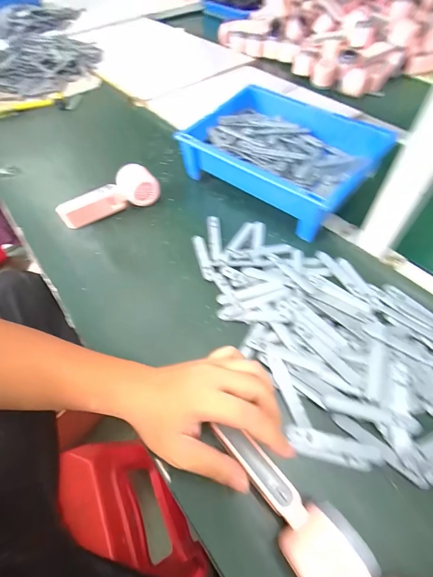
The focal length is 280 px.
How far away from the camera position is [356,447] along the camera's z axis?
11.45 inches

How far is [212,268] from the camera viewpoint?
0.438 m

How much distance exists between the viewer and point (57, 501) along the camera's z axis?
0.418 m

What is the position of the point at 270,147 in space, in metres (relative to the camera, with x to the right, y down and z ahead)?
(0.095, -0.249, 0.502)

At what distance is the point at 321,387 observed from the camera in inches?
12.81

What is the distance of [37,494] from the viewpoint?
0.408 m

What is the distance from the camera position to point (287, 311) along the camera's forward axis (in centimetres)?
37.9

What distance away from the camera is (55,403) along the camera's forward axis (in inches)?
11.10

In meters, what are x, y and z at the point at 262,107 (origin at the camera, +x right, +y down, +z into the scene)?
(0.087, -0.344, 0.540)

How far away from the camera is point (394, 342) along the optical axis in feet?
1.141

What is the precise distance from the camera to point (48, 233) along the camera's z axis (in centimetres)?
49.1

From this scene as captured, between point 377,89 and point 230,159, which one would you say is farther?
point 377,89

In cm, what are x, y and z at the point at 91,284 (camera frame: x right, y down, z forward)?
(-19.1, -0.6, 43.3)

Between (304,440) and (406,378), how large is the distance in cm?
13.8

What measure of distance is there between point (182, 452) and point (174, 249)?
30.2cm

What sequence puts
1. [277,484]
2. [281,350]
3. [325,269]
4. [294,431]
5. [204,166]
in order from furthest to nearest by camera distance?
[204,166] > [325,269] > [281,350] > [294,431] > [277,484]

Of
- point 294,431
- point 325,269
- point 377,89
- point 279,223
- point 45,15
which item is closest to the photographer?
point 294,431

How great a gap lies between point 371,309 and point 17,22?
1481 mm

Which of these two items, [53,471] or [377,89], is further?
[377,89]

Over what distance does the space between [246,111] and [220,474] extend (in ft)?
1.945

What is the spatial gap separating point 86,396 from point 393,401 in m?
0.321

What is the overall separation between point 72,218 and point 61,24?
1.023 m

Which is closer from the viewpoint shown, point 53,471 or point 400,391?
point 400,391
